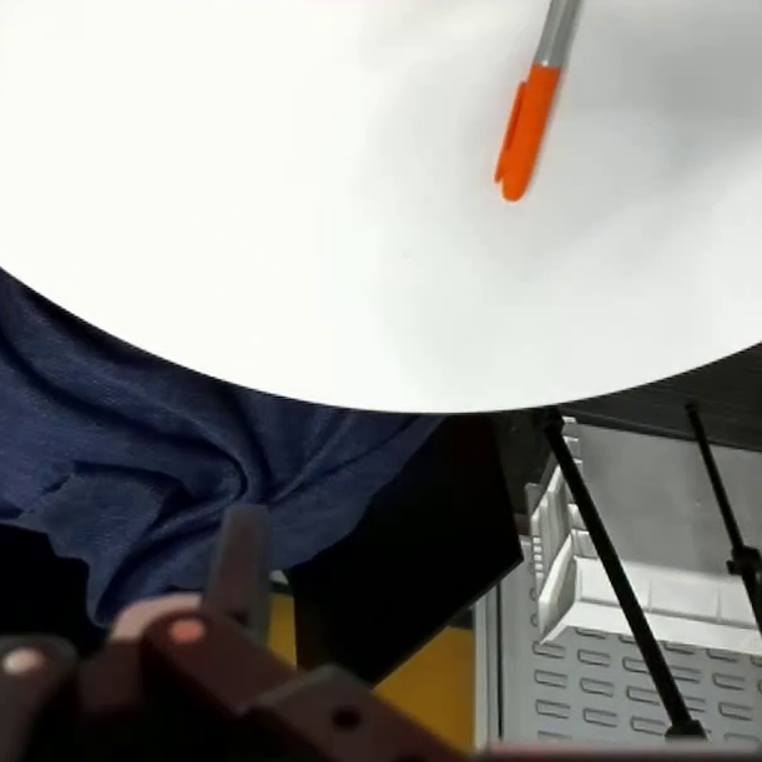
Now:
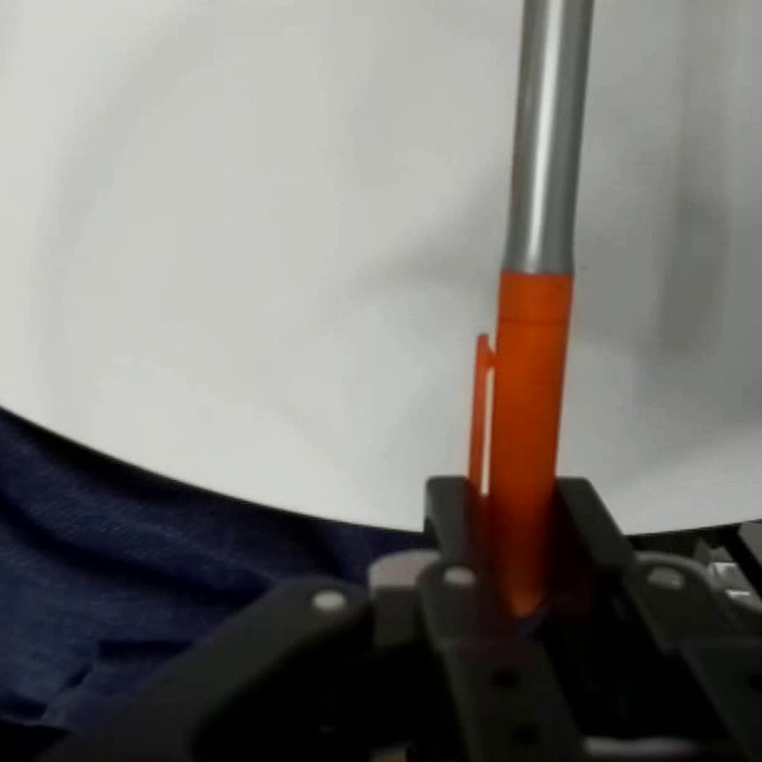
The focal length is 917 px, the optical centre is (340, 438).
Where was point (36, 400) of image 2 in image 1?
[67, 296]
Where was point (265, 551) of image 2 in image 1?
[197, 406]
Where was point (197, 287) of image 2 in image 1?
[175, 240]
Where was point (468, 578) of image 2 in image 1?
on the gripper
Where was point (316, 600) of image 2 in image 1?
on the gripper
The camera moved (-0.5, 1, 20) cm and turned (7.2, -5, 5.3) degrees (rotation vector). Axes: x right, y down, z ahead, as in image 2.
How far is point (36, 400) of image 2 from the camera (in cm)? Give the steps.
Match in image 1: (67, 296)
Lens distortion: small
Corrected for the turn = (67, 296) rotated by (-7.2, 5, -5.3) degrees = (148, 435)
Parallax in x = 148 - 36 = 112 px
Pixels from centre = 148 - 340 = -192 px
Depth = (focal length * move right - pixels from centre * move ahead) / parallax = (917 * (-0.5) - (-192) * 20) / 112 = (-458.5 - (-3840)) / 112 = 3381.5 / 112 = 30.2 cm
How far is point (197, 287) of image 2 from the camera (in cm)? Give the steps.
Match in image 1: (175, 240)
Lens distortion: small
Corrected for the turn = (175, 240) rotated by (-7.2, 5, -5.3) degrees = (247, 371)
Parallax in y = 371 - 287 = 84 px
Pixels from centre = 371 - 438 = -67 px
Depth = (focal length * move down - pixels from centre * move ahead) / parallax = (917 * 1 - (-67) * 20) / 84 = (917 - (-1340)) / 84 = 2257 / 84 = 26.9 cm
